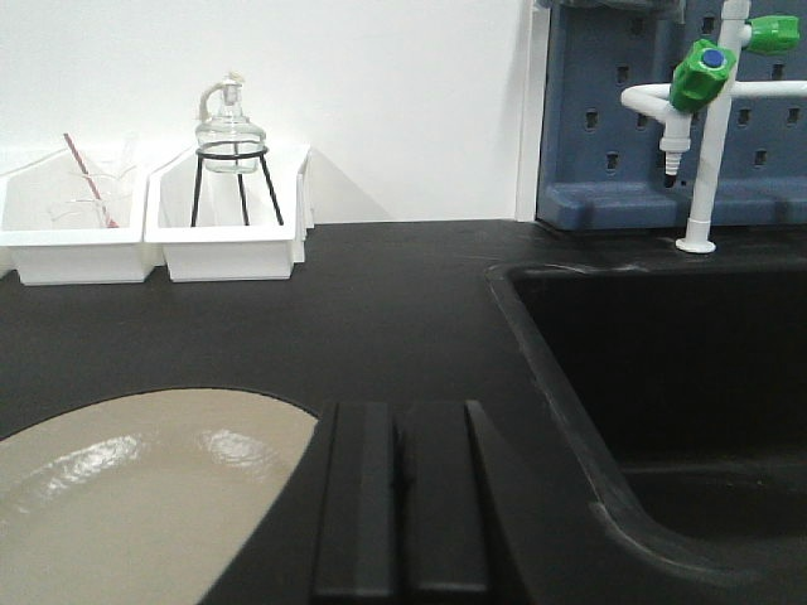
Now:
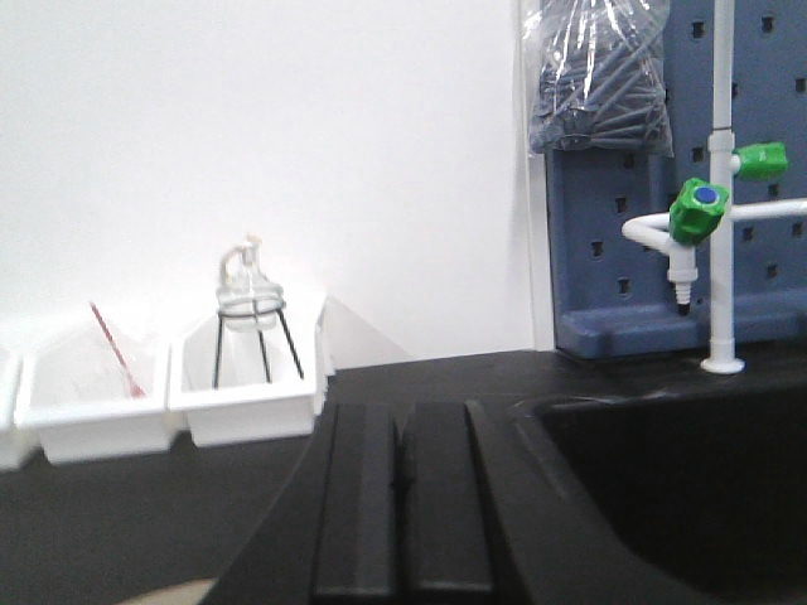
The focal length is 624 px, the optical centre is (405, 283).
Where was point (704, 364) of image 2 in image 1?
[678, 243]
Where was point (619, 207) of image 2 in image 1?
[620, 76]
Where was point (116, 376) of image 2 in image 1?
[90, 206]
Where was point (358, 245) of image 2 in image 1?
[346, 94]
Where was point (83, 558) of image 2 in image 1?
[60, 371]
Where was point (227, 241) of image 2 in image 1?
[208, 77]
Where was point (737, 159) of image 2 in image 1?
[748, 29]
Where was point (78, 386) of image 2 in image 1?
[51, 213]
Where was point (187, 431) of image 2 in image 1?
[163, 266]
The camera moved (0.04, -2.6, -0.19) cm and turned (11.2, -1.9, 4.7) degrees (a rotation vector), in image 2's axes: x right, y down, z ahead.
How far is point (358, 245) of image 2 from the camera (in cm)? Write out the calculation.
Same point in image 1: (346, 94)
Lens distortion: small
Corrected for the turn = (346, 94) rotated by (-11.2, 1.9, -4.7) degrees = (359, 226)
Parallax in y = 226 - 245 = -19 px
Pixels from centre = 226 - 283 = -57 px
Depth = (focal length * move down - pixels from centre * move ahead) / parallax = (624 * (-2.6) - (-57) * (-0.19)) / (-19) = (-1622.4 - 10.83) / (-19) = -1633.23 / (-19) = 86.0 cm
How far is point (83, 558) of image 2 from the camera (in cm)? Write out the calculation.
Same point in image 1: (60, 371)
Lens distortion: small
Corrected for the turn = (60, 371) rotated by (-11.2, 1.9, -4.7) degrees = (83, 527)
Parallax in y = 527 - 558 = -31 px
Pixels from centre = 527 - 283 = 244 px
Depth = (focal length * move down - pixels from centre * move ahead) / parallax = (624 * (-2.6) - 244 * (-0.19)) / (-31) = (-1622.4 - (-46.36)) / (-31) = -1576.04 / (-31) = 50.8 cm
